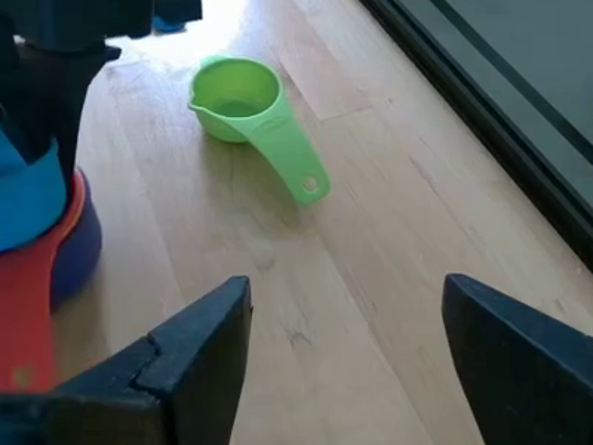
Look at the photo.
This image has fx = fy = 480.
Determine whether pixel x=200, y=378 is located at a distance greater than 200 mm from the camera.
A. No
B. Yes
A

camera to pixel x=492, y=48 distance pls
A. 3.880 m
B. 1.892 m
B

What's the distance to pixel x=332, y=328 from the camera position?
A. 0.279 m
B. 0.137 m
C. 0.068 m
A

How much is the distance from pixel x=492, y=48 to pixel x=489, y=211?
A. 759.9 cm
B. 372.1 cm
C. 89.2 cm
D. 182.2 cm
D

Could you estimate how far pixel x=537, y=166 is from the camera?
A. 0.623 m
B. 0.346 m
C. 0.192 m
B

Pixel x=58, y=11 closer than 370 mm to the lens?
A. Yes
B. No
A

